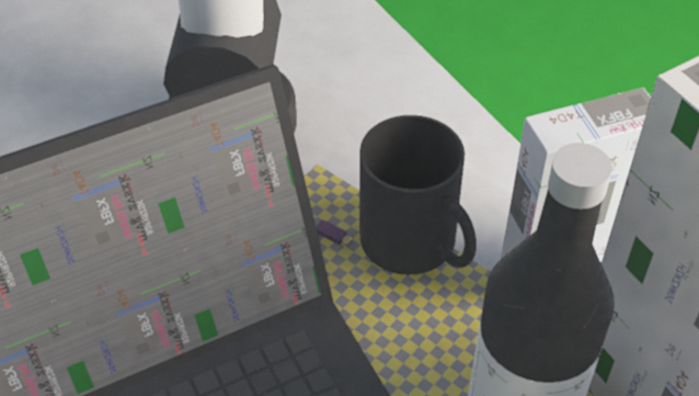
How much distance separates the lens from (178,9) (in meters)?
1.057

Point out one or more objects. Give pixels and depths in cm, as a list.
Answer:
- bottle [541, 324]: 56.2 cm
- plug [333, 233]: 85.4 cm
- mug [409, 215]: 77.4 cm

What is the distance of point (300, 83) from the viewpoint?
3.225 ft

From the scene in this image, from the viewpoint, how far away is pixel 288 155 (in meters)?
0.736

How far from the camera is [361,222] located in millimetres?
830

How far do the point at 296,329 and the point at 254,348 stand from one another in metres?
0.035

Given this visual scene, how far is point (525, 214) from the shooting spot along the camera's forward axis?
74.6 cm

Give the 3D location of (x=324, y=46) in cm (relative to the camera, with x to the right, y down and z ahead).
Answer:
(-2.5, -15.2, 101.8)

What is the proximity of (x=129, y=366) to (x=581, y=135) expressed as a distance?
367 mm

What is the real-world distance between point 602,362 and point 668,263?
5.75 inches

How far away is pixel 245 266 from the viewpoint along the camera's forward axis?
0.757 metres

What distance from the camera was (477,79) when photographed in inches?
82.57

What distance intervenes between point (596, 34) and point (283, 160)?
5.245 ft

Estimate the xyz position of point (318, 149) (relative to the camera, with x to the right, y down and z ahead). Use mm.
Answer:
(-29, -44, 926)

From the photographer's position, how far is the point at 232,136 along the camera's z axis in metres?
0.711
